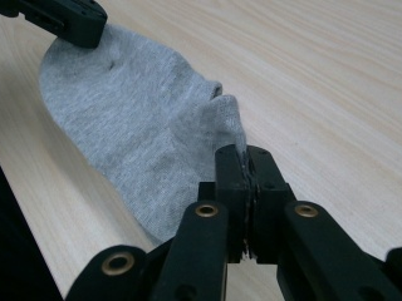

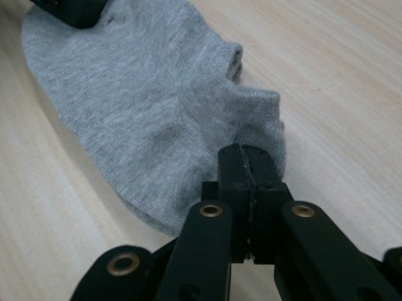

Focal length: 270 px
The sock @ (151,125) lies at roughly 11.3 cm from the camera.
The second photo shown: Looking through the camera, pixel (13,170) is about 13.2 cm away.
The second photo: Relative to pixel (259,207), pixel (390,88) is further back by 5.4 cm.
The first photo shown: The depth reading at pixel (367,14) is 24.4 cm.
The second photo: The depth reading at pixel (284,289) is 6.7 cm.
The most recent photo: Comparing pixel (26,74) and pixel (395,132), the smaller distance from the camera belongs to pixel (395,132).
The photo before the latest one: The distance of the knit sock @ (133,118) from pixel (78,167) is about 6.2 cm.
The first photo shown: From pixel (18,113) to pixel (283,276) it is 24.2 cm.
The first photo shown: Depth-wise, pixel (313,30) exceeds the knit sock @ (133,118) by 7.6 cm.
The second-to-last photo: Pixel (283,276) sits 6.9 cm from the camera.
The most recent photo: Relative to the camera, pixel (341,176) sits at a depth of 11.3 cm.
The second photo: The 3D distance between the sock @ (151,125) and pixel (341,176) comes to 8.3 cm.
